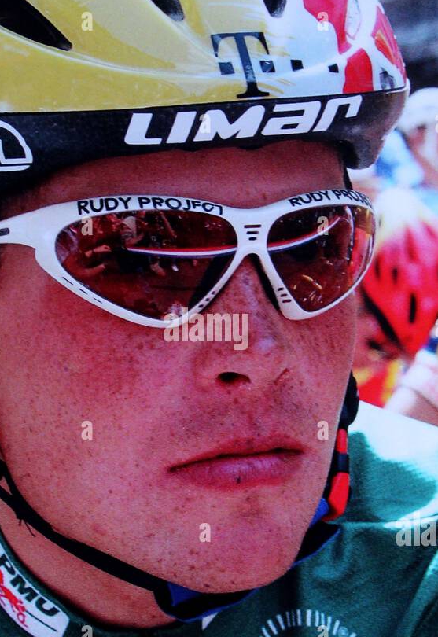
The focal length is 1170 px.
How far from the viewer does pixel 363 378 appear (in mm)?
4055

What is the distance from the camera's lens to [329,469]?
5.40 feet

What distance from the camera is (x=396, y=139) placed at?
626 centimetres

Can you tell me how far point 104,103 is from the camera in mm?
1510

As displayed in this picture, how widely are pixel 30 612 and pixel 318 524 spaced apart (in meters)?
0.43

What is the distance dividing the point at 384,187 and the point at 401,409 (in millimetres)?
1535

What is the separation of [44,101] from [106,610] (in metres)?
0.73

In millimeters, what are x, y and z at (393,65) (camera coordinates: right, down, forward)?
(262, -379, 1775)

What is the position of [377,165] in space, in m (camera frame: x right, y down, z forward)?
(0.70, -0.68, 5.22)

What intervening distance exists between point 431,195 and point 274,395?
511cm

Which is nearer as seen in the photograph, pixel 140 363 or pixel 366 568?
pixel 140 363

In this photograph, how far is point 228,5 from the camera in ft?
5.13

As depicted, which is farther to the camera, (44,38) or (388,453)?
(388,453)

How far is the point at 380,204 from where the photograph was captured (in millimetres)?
4119

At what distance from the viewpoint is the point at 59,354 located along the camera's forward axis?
5.07ft

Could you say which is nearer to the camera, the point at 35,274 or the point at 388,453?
the point at 35,274

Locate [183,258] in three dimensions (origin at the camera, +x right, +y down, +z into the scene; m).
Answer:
(-0.05, -0.08, 1.50)

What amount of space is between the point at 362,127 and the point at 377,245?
2.17 metres

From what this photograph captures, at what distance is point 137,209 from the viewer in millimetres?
1485

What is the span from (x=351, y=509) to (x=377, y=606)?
163mm

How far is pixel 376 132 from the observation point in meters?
1.76
